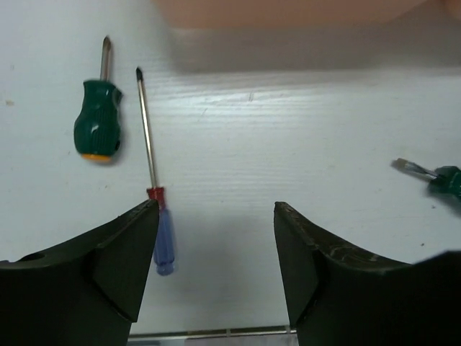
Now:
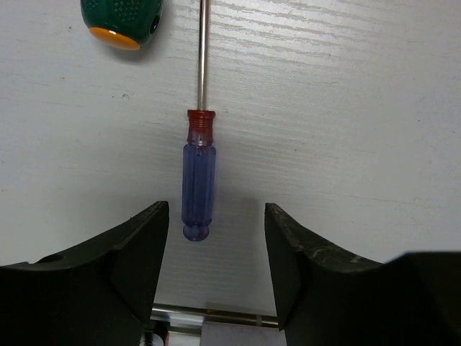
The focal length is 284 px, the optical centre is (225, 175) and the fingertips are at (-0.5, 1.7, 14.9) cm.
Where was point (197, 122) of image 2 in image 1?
[153, 195]
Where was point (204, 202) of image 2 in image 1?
[166, 247]
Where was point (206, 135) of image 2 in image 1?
[161, 203]
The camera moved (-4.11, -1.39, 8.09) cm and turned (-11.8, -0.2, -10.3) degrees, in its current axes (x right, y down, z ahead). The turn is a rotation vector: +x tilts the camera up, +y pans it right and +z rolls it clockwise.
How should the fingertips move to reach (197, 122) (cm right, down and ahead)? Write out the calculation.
In image 1: (153, 195)
Lens distortion: small
Without the rotation = (153, 195) rotated by (11.8, 0.2, 10.3) degrees = (156, 123)
Parallax in x = 156 - 197 = -41 px
Pixels from centre = 156 - 225 = -69 px
Depth = (focal length * move right - pixels from centre * move ahead) / parallax = (284 * (-4.11) - (-69) * 8.09) / (-41) = (-1167.24 - (-558.21)) / (-41) = -609.03 / (-41) = 14.9 cm
Right of the camera = (x - centre x) * depth / focal length = (197 - 225) * 14.9 / 284 = -1.5 cm
Down from the camera = (y - centre y) * depth / focal length = (122 - 175) * 14.9 / 284 = -2.8 cm
Offset = (right, down, depth) - fingertips = (-1.5, -2.8, 14.9) - (-0.5, 1.7, 14.9) = (-1.0, -4.5, 0.0) cm
Would closing now pinch that exact spot? no
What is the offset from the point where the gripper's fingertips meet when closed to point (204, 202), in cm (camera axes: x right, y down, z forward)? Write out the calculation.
In image 1: (166, 247)
Lens distortion: small
Without the rotation = (166, 247) rotated by (11.8, 0.2, 10.3) degrees = (162, 176)
Parallax in x = 162 - 204 = -42 px
Pixels from centre = 162 - 225 = -63 px
Depth = (focal length * move right - pixels from centre * move ahead) / parallax = (284 * (-4.11) - (-63) * 8.09) / (-42) = (-1167.24 - (-509.67)) / (-42) = -657.57 / (-42) = 15.7 cm
Right of the camera = (x - centre x) * depth / focal length = (204 - 225) * 15.7 / 284 = -1.2 cm
Down from the camera = (y - centre y) * depth / focal length = (202 - 175) * 15.7 / 284 = 1.5 cm
Offset = (right, down, depth) - fingertips = (-1.2, 1.5, 15.7) - (-0.5, 1.7, 14.9) = (-0.7, -0.2, 0.8) cm
Would closing now pinch that exact spot? maybe
